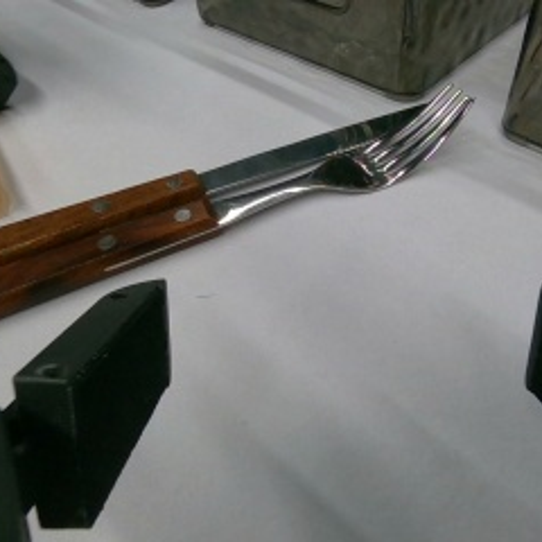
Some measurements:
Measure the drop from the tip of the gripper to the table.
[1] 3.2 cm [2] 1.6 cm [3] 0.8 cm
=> [1] 3.2 cm
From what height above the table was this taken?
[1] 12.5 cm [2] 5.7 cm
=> [1] 12.5 cm
